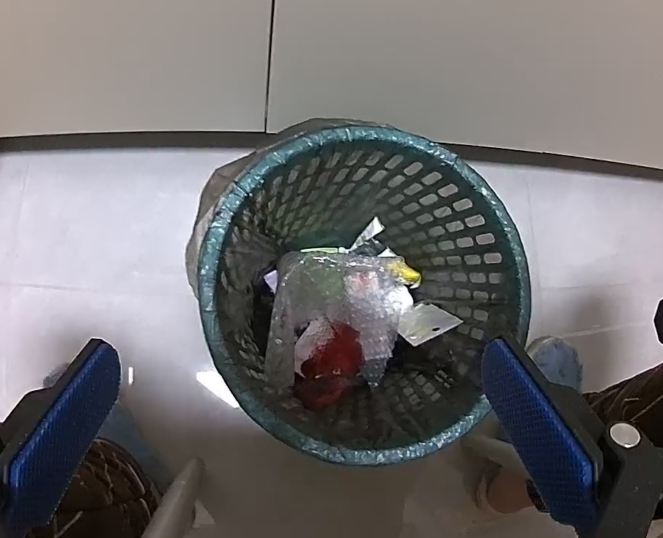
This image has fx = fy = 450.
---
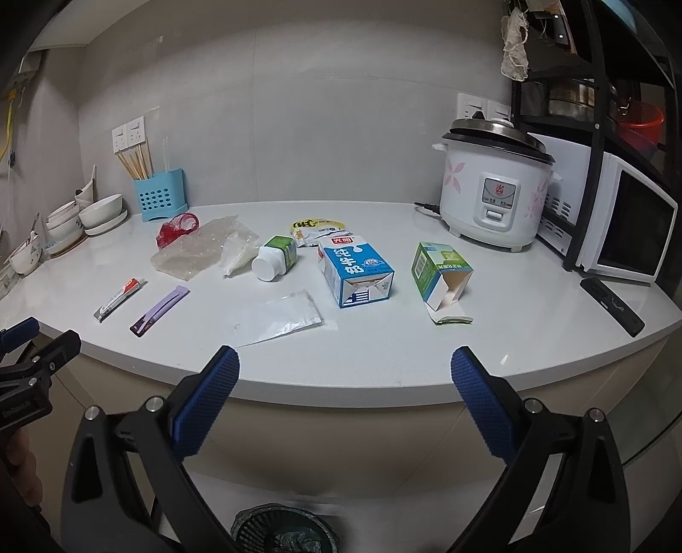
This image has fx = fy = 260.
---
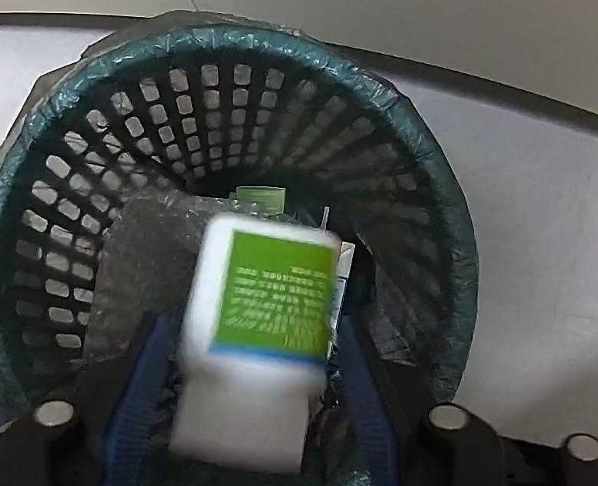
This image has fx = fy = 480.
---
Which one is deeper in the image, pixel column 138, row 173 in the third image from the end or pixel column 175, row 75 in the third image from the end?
Pixel column 138, row 173 in the third image from the end, by depth.
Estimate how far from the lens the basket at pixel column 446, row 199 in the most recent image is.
22.1 cm.
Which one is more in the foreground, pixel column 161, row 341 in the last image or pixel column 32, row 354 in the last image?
Pixel column 161, row 341 in the last image is closer.
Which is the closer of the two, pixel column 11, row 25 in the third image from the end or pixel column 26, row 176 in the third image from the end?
It's pixel column 11, row 25 in the third image from the end.
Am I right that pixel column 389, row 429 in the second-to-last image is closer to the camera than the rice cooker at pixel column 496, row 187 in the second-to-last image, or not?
yes
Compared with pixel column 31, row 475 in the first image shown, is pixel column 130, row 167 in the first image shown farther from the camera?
yes
